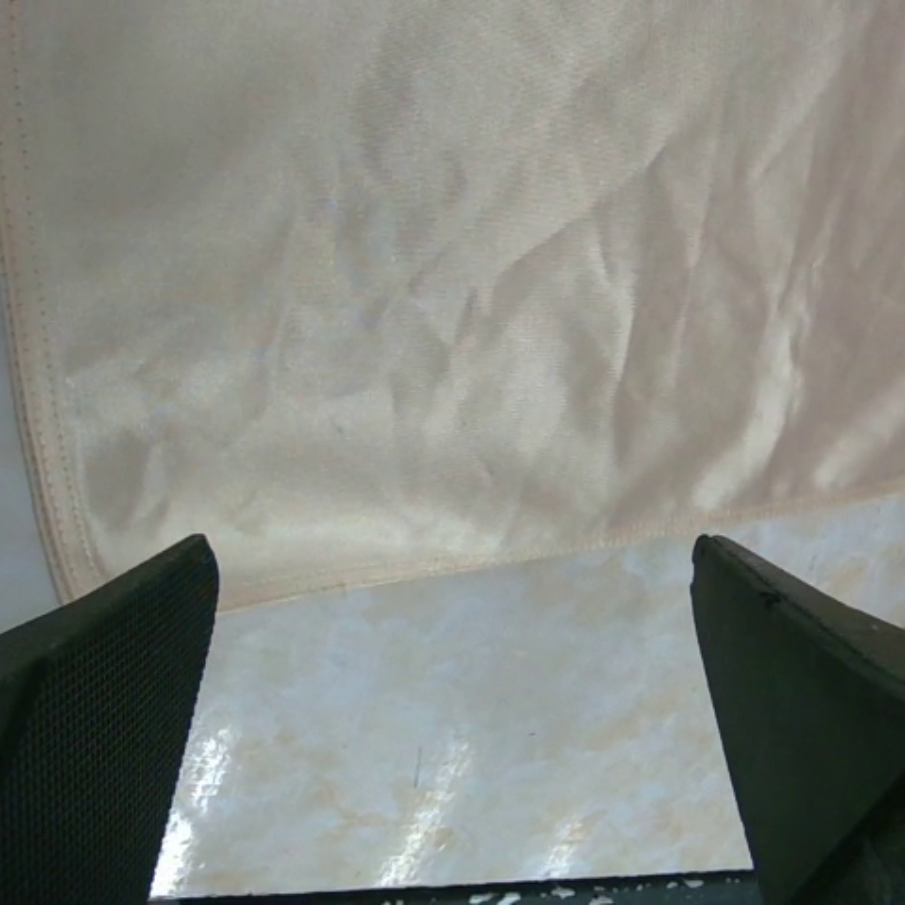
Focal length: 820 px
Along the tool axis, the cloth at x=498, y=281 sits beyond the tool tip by 4.2 inches.
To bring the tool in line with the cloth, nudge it right.
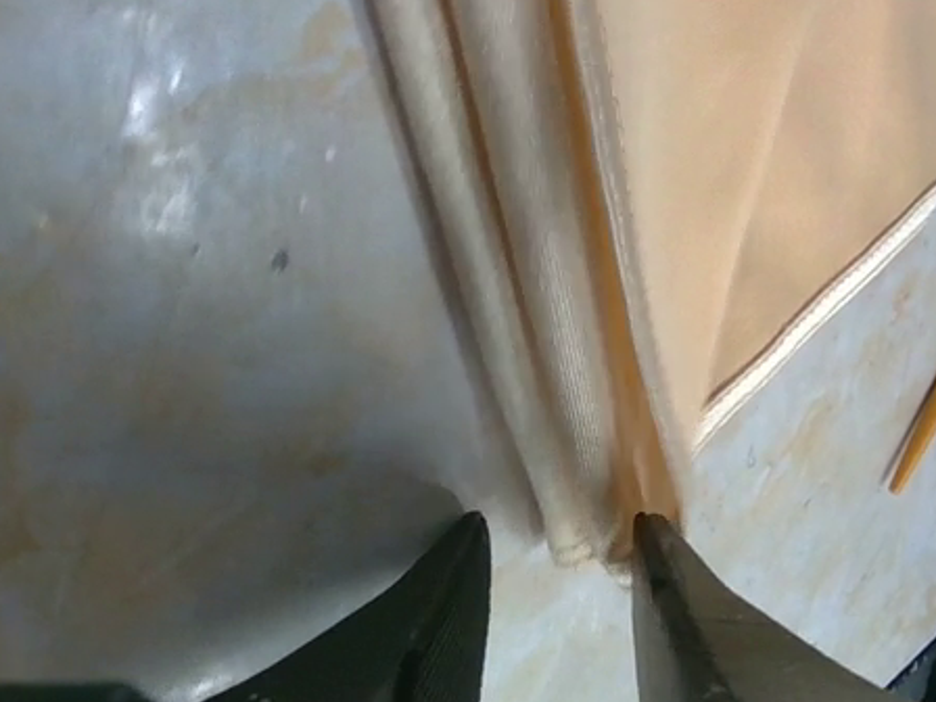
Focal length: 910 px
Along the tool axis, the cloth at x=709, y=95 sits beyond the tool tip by 2.1 inches.
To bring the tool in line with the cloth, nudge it right.
